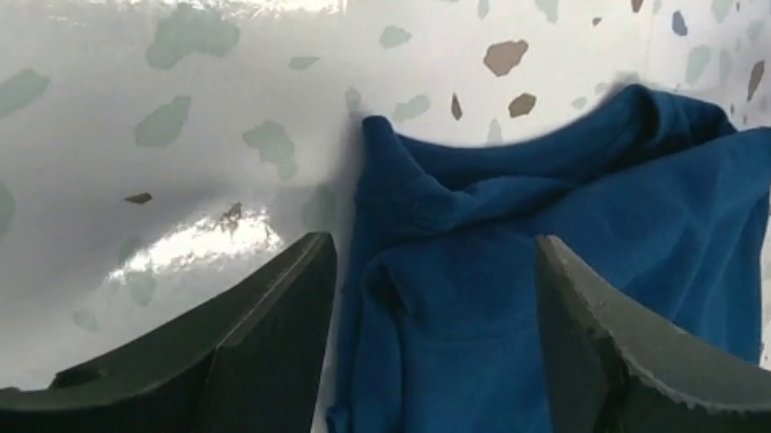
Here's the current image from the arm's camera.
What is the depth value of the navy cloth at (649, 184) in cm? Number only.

23.1

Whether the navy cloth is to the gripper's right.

yes

